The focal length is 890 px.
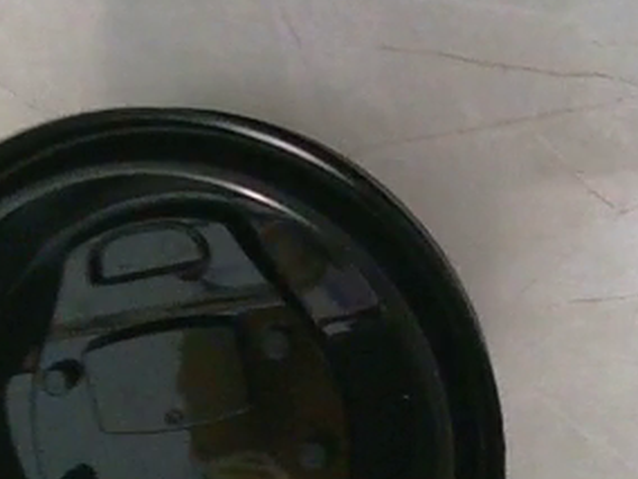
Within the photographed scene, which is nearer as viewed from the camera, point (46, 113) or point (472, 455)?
point (472, 455)

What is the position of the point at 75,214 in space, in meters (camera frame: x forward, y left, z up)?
(0.118, 0.033, 0.003)

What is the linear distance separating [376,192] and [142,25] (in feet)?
0.17

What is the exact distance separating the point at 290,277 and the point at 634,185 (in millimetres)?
53

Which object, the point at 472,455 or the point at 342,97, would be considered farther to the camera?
the point at 342,97

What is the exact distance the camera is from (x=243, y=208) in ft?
0.39

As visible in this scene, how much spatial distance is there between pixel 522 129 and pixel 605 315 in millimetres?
31

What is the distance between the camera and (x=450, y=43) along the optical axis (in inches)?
5.16

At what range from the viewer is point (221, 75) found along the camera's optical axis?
0.450 ft

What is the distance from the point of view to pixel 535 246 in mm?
136

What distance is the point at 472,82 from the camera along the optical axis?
13.2 cm

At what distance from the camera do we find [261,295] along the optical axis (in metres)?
0.12

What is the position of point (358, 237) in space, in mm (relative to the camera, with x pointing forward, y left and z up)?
(112, -5, 0)

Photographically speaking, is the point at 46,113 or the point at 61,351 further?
the point at 46,113

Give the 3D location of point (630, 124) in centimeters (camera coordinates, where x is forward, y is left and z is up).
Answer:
(13.0, -4.4, 1.6)

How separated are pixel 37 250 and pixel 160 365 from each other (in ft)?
0.08

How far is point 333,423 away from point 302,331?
0.043 feet

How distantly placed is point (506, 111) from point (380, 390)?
0.05 metres

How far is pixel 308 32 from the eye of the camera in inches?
5.27

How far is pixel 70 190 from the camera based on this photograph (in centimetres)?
11.5

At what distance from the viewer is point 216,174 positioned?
11.4 centimetres
